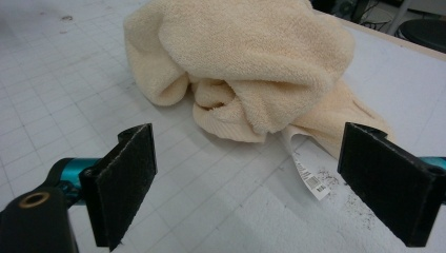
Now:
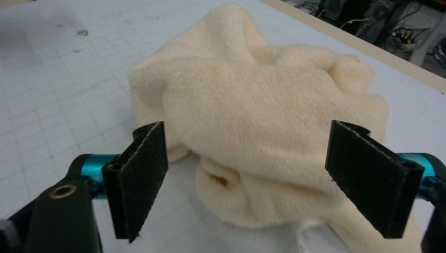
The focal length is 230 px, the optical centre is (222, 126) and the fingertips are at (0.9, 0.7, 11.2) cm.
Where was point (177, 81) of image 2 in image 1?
[172, 11]
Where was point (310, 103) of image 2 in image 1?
[288, 16]
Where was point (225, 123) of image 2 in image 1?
[218, 36]
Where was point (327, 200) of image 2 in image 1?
[310, 93]
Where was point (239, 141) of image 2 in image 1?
[231, 48]
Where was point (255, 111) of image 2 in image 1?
[242, 23]
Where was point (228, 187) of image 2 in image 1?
[224, 104]
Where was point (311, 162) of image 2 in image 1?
[294, 61]
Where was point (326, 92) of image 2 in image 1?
[300, 8]
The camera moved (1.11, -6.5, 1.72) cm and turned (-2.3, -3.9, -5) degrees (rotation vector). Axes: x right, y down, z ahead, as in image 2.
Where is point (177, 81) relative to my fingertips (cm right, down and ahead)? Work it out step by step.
Match in image 1: (172, 11)
Lens distortion: small
With the camera's turn undone = (172, 11) rotated by (2.3, 3.9, 5) degrees = (198, -3)
Shift in y = -3 - 81 = -84 px
Pixels from centre = -3 - 126 = -129 px
Depth = (focal length * move down - pixels from centre * move ahead) / shift = (230 * (-6.5) - (-129) * 1.72) / (-84) = (-1495 - (-221.88)) / (-84) = -1273.12 / (-84) = 15.2 cm
Right of the camera = (x - centre x) * depth / focal length = (177 - 222) * 15.2 / 230 = -3.0 cm
Down from the camera = (y - centre y) * depth / focal length = (81 - 126) * 15.2 / 230 = -3.0 cm
Offset = (right, down, depth) - fingertips = (-3.0, -3.0, 15.2) - (0.9, 0.7, 11.2) = (-3.9, -3.7, 4.0) cm
Is that point where the fingertips would close? no
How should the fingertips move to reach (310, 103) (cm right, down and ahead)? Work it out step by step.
Match in image 1: (288, 16)
Lens distortion: small
With the camera's turn undone = (288, 16) rotated by (2.3, 3.9, 5) degrees = (317, 9)
Shift in y = 9 - 103 = -94 px
Pixels from centre = 9 - 126 = -117 px
Depth = (focal length * move down - pixels from centre * move ahead) / shift = (230 * (-6.5) - (-117) * 1.72) / (-94) = (-1495 - (-201.24)) / (-94) = -1293.76 / (-94) = 13.8 cm
Right of the camera = (x - centre x) * depth / focal length = (310 - 222) * 13.8 / 230 = 5.3 cm
Down from the camera = (y - centre y) * depth / focal length = (103 - 126) * 13.8 / 230 = -1.4 cm
Offset = (right, down, depth) - fingertips = (5.3, -1.4, 13.8) - (0.9, 0.7, 11.2) = (4.4, -2.1, 2.6) cm
Is that point where the fingertips would close? no
